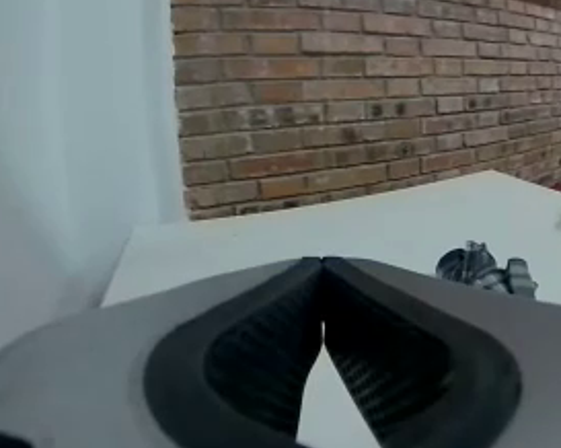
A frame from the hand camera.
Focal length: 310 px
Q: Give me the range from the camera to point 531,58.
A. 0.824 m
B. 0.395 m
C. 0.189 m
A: A
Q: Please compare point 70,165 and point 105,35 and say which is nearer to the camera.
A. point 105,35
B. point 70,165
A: A
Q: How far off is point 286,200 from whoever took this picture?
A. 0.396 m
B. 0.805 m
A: B
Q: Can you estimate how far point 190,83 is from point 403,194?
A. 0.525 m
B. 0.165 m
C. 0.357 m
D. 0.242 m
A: A
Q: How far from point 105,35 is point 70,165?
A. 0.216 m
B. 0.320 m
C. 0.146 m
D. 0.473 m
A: A
